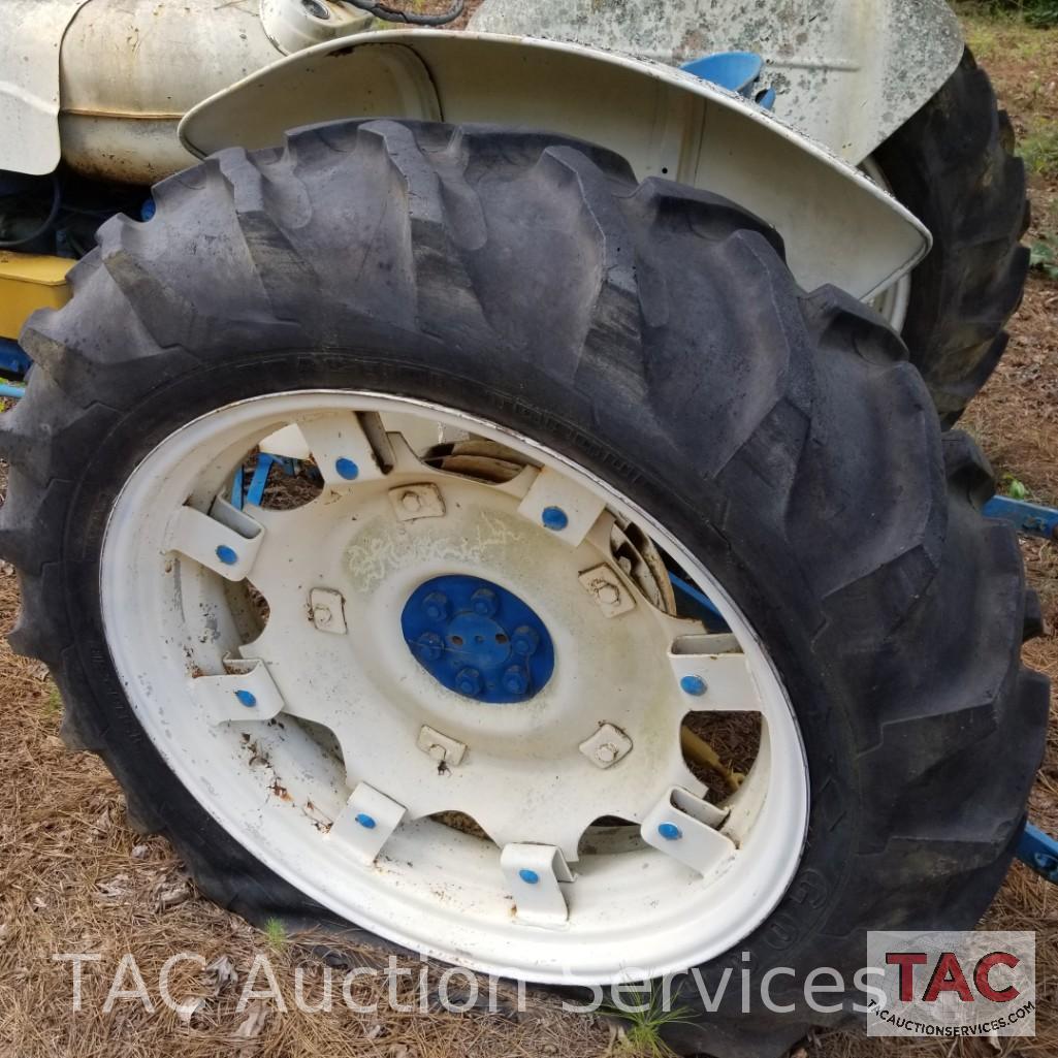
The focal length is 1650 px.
the white wheel rim at <403, 697> actual length - 0.8 m
